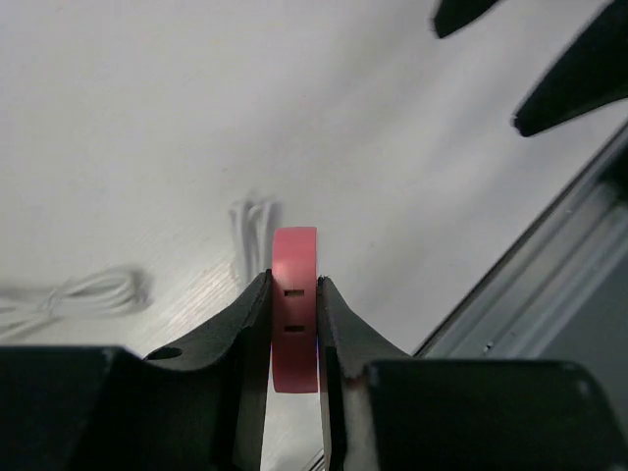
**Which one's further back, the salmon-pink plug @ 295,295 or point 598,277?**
Point 598,277

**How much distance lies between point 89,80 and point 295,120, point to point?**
23.5cm

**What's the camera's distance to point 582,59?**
11.5cm

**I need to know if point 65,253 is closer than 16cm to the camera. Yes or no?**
No

